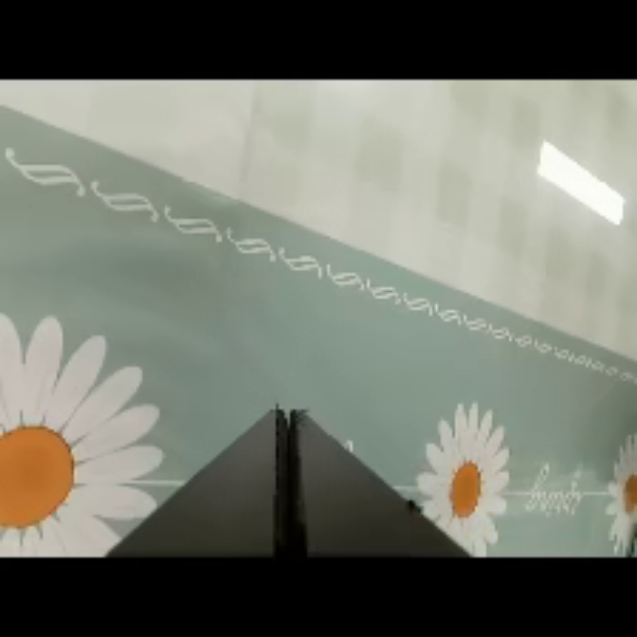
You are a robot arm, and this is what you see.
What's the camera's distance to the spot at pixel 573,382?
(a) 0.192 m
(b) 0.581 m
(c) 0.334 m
b

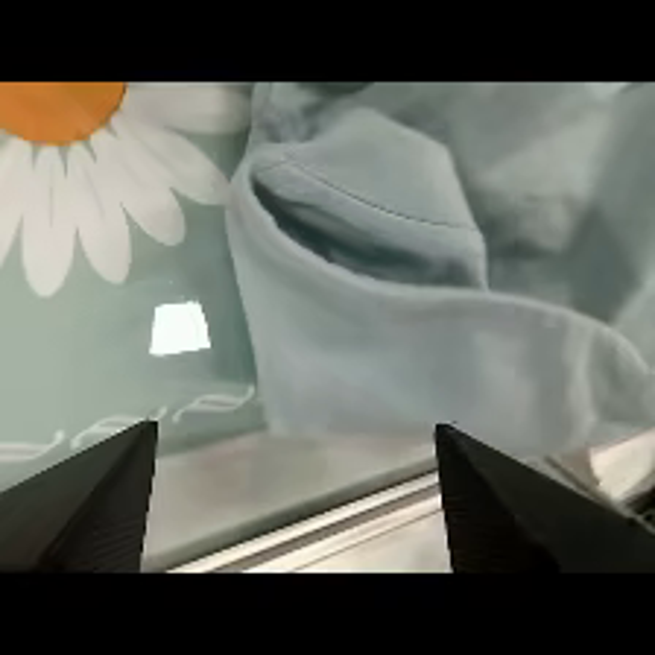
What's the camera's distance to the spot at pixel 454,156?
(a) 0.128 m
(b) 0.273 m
b

